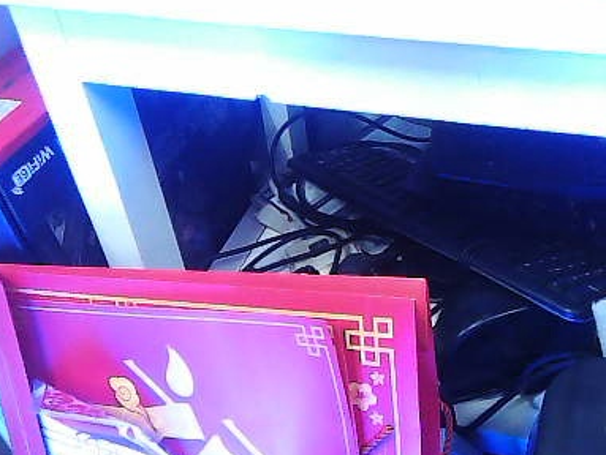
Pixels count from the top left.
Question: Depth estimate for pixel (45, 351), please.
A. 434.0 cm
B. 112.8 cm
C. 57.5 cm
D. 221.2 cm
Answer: C

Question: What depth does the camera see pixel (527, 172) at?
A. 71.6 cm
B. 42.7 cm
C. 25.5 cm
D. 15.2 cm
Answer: A

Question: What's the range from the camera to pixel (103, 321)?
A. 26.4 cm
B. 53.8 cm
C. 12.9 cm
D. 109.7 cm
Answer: B

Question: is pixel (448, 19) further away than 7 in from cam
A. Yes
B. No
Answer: A

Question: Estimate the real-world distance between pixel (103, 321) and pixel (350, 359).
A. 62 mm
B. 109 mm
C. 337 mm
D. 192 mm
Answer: D

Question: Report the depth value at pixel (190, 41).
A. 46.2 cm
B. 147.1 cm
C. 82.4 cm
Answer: A

